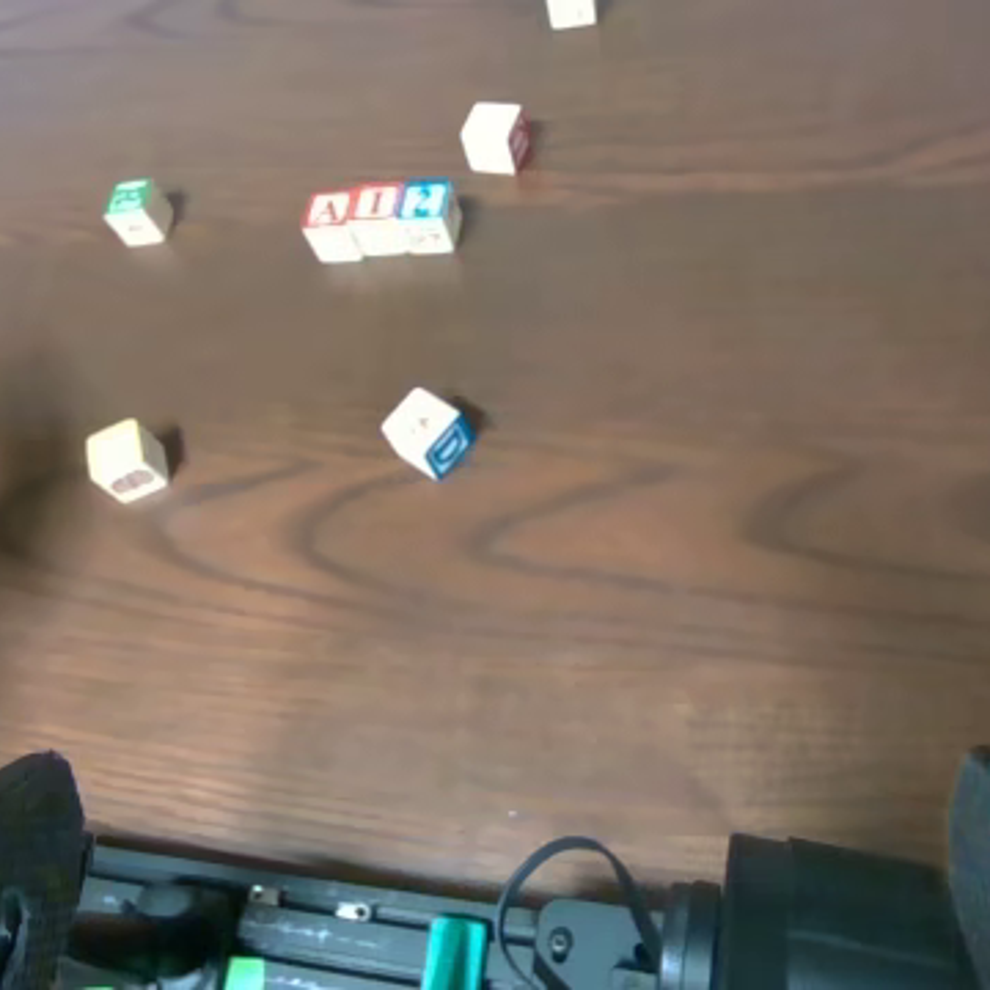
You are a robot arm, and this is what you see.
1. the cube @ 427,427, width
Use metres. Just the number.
0.041
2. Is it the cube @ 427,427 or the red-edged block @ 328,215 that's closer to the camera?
cube
